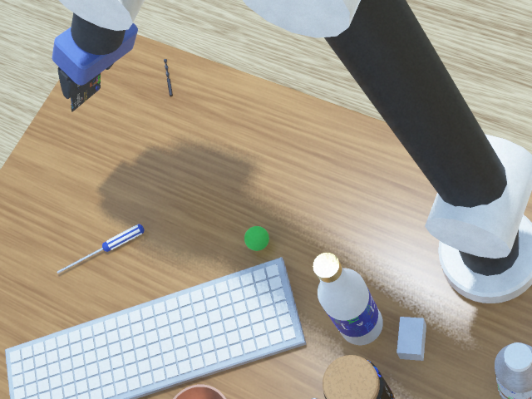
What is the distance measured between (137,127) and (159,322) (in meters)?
0.339

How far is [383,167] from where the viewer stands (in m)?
1.332

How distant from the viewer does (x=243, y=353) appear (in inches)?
49.44

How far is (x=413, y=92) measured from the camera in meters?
0.838

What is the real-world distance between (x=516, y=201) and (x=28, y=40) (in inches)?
67.94

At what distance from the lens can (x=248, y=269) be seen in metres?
1.306

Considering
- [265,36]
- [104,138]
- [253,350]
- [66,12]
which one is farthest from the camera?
[66,12]

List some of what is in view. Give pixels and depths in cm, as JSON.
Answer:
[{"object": "ball", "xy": [256, 238], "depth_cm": 130.1}, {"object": "bottle", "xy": [347, 301], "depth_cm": 109.6}]

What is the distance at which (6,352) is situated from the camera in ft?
4.443

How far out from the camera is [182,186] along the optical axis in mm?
1408

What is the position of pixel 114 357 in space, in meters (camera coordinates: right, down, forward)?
(-0.214, 0.223, 1.302)

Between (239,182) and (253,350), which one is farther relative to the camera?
(239,182)

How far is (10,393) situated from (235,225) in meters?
0.403

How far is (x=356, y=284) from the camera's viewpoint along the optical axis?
1099 mm

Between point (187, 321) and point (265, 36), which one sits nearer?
point (187, 321)

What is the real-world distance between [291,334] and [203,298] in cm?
14.3

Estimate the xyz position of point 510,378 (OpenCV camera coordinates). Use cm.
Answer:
(27.7, 20.3, 104.5)

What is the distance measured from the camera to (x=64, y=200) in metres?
1.454
